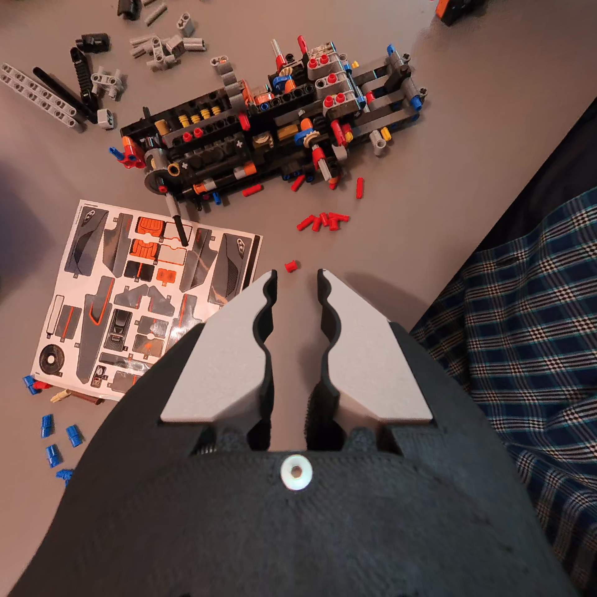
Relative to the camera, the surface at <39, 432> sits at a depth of 0.197 meters.
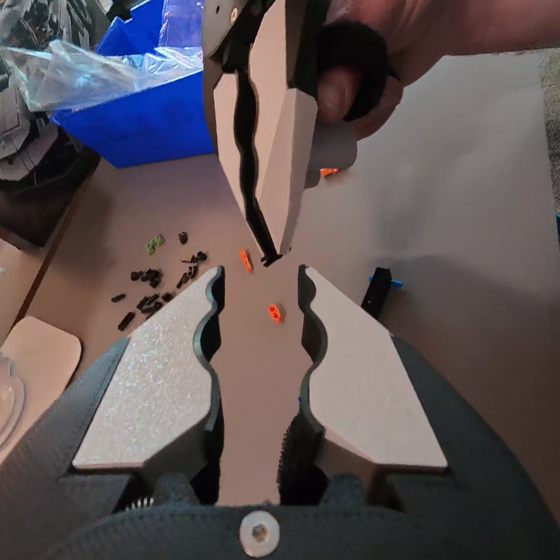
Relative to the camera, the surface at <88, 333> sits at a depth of 0.371 meters.
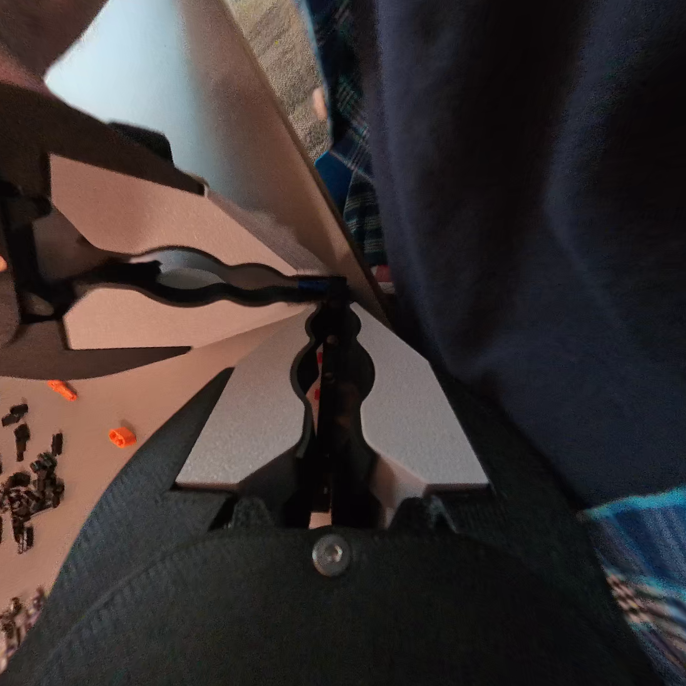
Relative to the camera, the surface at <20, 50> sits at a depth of 0.116 meters.
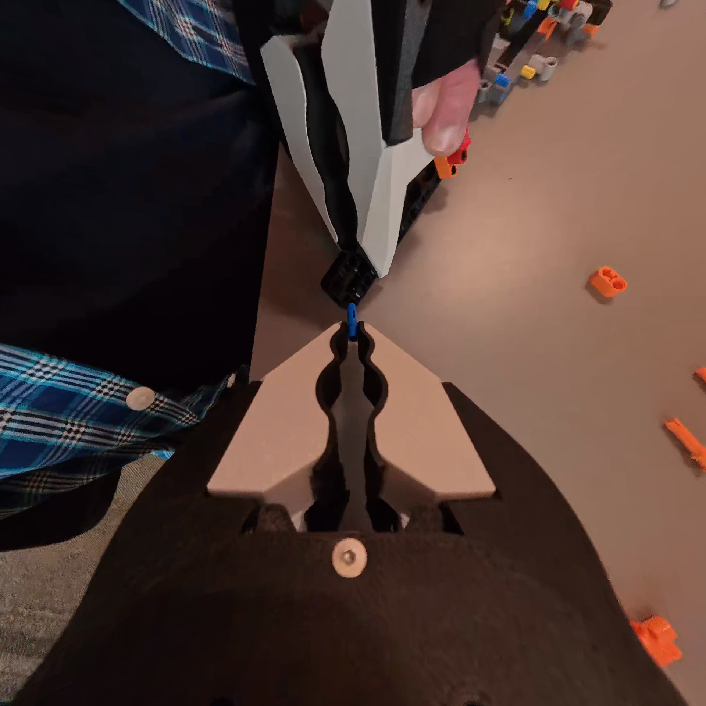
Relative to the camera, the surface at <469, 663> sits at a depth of 0.039 meters.
